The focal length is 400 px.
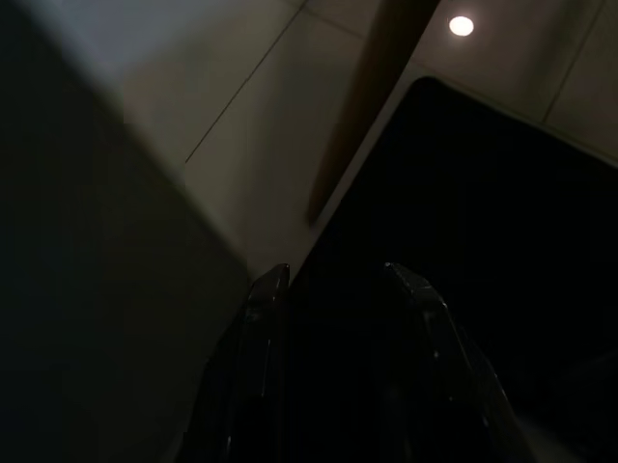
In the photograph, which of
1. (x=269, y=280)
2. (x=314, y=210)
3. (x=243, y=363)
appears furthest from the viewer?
(x=314, y=210)

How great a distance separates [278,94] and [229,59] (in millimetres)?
147

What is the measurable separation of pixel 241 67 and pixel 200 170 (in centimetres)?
26.0

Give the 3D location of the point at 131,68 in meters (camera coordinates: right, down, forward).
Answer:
(-0.404, -0.365, 0.872)

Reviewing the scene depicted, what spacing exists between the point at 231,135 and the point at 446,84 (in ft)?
1.568

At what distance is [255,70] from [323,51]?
0.161 meters

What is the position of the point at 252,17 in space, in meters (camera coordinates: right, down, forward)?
(-0.142, -0.504, 0.918)

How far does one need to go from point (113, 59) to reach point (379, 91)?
0.736 metres

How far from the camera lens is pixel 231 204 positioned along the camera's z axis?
79.9cm

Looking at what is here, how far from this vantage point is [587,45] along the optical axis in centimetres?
86.2

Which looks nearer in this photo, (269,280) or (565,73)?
(269,280)

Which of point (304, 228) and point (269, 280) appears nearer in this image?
point (269, 280)

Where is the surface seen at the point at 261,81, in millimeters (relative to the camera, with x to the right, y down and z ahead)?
(-114, -334, 869)

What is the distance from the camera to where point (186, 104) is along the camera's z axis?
0.857 metres

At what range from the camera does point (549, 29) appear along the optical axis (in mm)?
878

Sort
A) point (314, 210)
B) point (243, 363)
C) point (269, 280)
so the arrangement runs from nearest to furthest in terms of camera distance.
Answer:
1. point (243, 363)
2. point (269, 280)
3. point (314, 210)

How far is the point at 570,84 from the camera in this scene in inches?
33.03

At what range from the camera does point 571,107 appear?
82.4 cm

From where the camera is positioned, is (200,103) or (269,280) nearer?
(269,280)

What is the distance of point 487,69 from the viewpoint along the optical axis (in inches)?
33.71

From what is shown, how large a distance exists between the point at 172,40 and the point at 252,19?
191 mm

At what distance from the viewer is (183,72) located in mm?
876

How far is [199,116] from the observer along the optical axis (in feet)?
2.784
